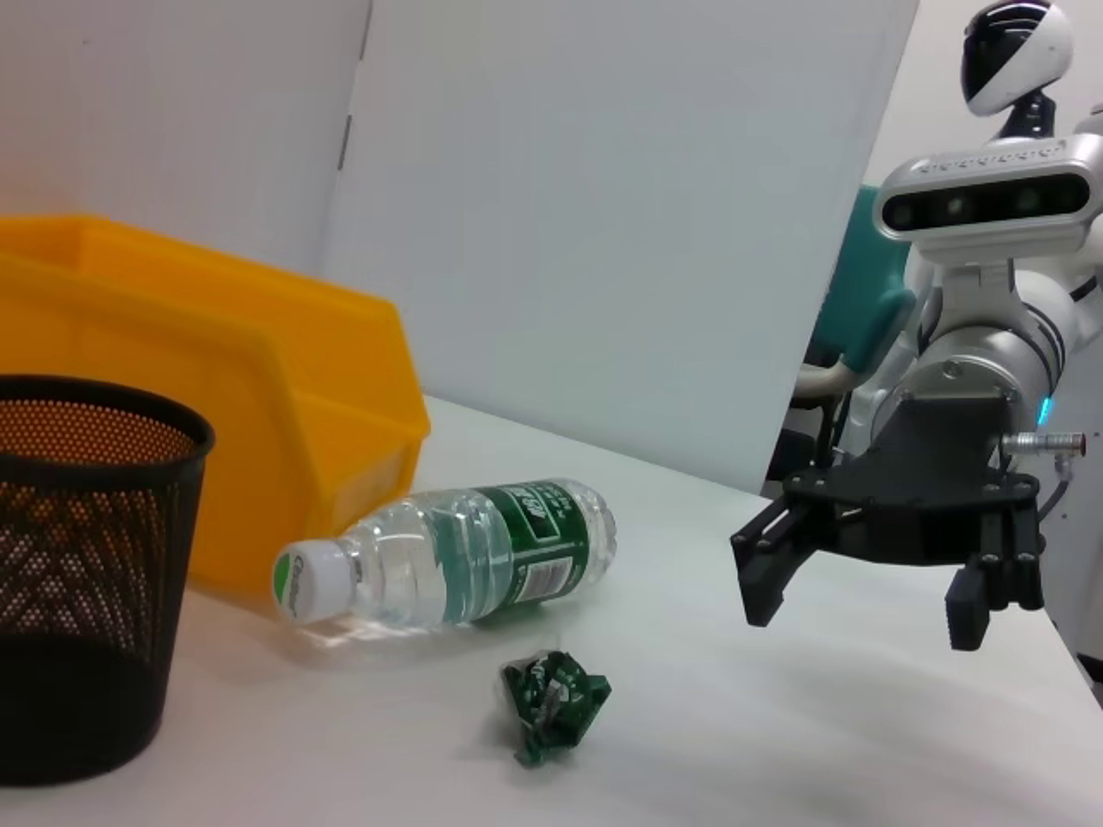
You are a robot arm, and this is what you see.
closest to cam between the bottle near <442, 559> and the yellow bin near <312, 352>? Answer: The bottle
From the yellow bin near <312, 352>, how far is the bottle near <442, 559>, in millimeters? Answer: 163 mm
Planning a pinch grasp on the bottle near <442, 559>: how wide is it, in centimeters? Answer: 5.8 cm
